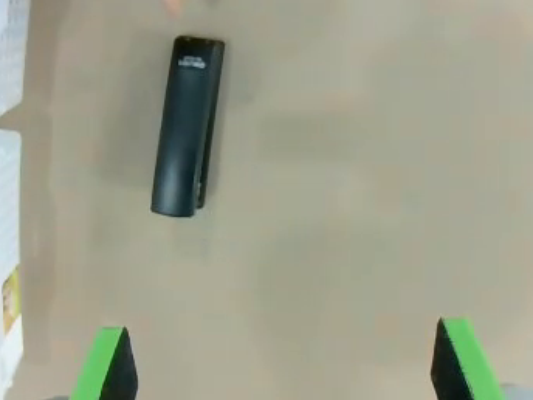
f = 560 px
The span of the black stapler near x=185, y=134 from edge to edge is 3.1 centimetres.
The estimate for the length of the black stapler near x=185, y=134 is 11.0 centimetres.
